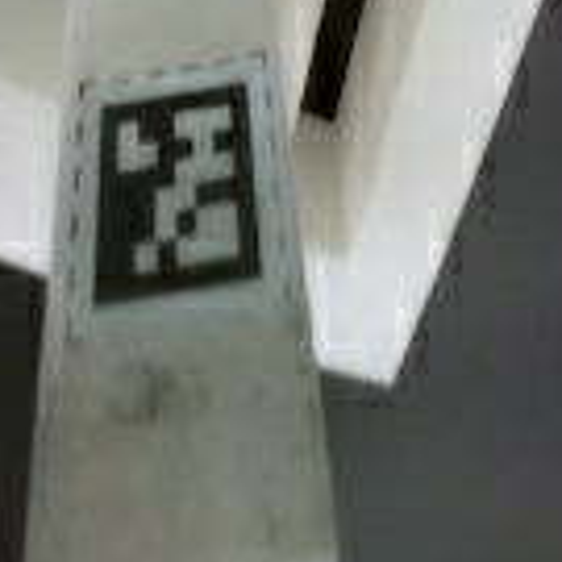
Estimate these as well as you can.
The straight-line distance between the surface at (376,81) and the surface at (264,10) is two inches.
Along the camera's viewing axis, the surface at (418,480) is nine inches out.
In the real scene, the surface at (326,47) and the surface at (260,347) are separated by four inches, point to point.
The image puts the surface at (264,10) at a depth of four inches.
